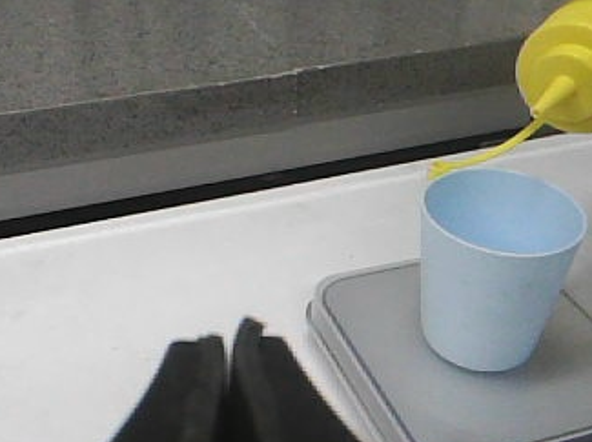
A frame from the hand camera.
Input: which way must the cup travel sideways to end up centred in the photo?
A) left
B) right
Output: A
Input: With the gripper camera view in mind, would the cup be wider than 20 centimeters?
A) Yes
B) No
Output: B
